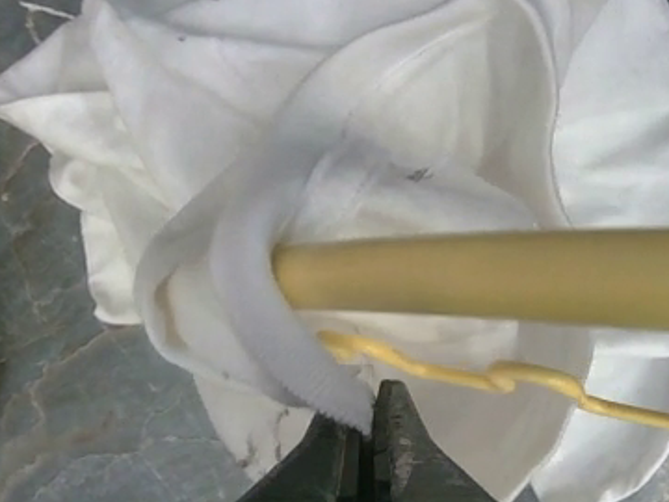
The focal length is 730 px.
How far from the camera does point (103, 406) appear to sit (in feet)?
1.150

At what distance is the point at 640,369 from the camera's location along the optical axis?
315 millimetres

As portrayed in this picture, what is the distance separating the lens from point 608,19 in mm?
293

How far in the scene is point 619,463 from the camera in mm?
328

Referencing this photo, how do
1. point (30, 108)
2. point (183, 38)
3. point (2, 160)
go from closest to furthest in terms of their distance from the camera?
point (183, 38) < point (30, 108) < point (2, 160)

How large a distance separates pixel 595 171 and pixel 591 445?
12.7cm

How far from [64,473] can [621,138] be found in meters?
0.306

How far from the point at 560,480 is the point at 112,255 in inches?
9.23

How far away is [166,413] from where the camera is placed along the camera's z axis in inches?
13.72

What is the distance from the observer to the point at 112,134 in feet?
1.021

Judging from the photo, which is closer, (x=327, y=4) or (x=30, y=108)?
(x=327, y=4)

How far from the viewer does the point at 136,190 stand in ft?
1.049

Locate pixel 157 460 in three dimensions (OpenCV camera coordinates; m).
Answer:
(-0.086, 0.101, 0.350)

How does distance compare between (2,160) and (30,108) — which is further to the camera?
(2,160)

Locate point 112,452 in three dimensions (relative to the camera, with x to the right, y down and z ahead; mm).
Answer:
(-107, 98, 352)

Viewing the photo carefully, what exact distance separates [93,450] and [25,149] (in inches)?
5.73

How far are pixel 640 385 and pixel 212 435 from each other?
20.1 centimetres

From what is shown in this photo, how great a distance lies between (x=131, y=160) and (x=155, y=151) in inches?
1.22

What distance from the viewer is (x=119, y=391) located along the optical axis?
34.9cm

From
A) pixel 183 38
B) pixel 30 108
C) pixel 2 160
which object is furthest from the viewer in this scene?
pixel 2 160

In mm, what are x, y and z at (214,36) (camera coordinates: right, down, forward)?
(-44, -80, 280)

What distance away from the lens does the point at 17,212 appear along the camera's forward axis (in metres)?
0.347
